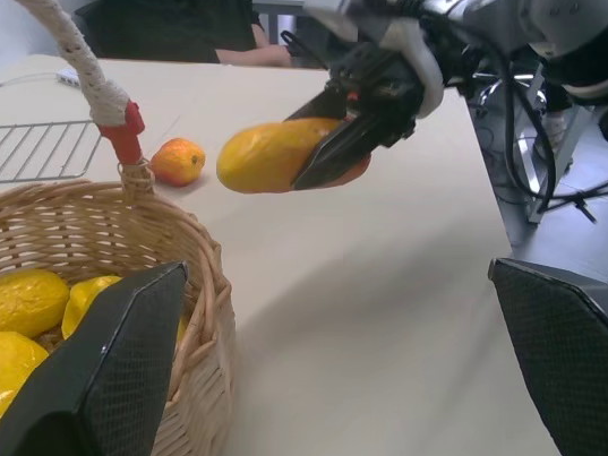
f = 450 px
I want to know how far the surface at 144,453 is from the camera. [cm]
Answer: Its depth is about 7.3 cm.
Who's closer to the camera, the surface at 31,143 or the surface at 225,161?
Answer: The surface at 225,161, I think.
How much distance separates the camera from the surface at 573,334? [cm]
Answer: Maybe 7.5 cm.
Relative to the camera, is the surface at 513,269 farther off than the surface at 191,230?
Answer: no
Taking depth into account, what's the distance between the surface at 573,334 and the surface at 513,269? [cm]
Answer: About 1.6 cm apart.
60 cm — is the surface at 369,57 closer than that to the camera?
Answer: yes
